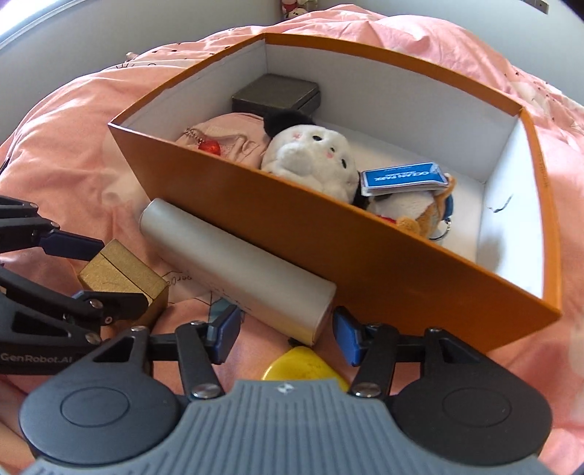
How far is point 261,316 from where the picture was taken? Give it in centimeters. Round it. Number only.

18

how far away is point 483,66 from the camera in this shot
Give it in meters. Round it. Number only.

0.37

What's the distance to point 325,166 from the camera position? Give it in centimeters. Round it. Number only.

18

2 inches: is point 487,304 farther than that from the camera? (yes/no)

Yes

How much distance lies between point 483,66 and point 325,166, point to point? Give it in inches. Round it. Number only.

21

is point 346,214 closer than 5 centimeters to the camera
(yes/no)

No

